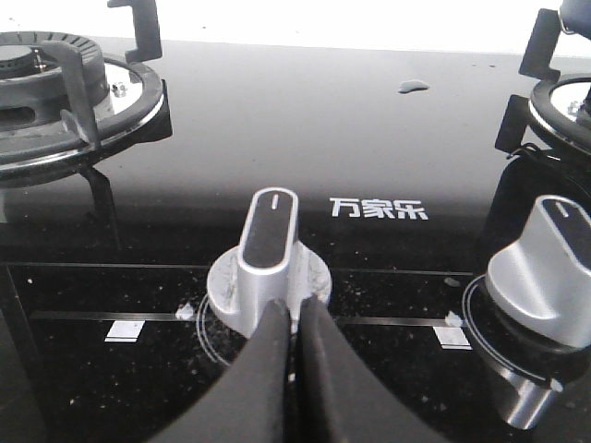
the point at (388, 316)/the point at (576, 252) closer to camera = point at (576, 252)
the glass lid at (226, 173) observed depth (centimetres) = No glass lid visible
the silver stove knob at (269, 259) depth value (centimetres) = 12.9
